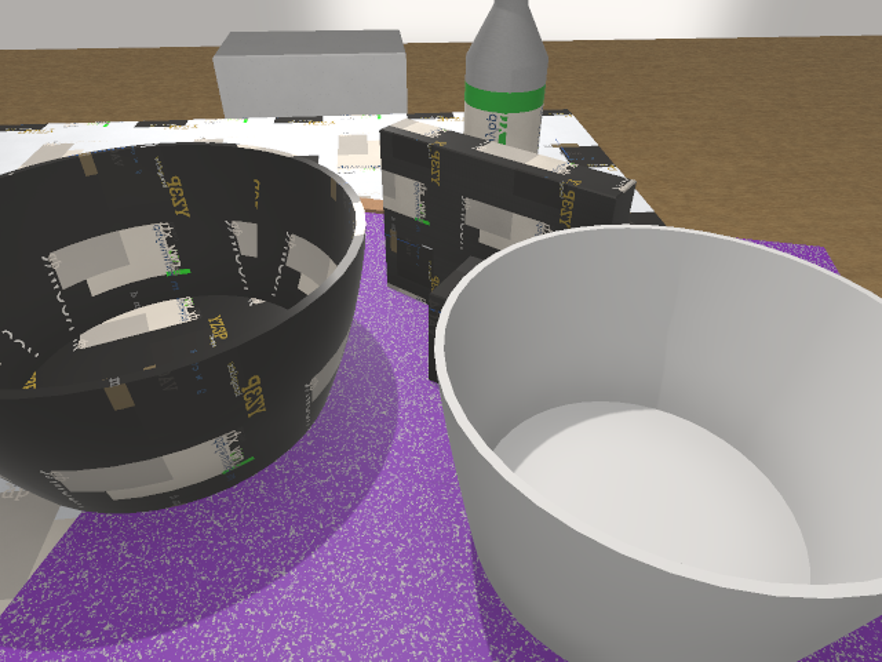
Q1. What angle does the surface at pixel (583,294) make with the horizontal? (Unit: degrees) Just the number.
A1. 81

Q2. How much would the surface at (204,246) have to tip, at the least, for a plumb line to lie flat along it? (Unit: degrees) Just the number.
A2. 17

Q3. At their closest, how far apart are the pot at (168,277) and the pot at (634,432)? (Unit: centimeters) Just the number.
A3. 5

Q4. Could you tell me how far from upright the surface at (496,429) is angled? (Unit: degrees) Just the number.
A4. 11

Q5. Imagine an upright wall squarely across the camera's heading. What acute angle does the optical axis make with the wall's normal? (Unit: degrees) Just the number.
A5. 38

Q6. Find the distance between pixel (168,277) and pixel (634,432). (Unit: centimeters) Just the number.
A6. 32

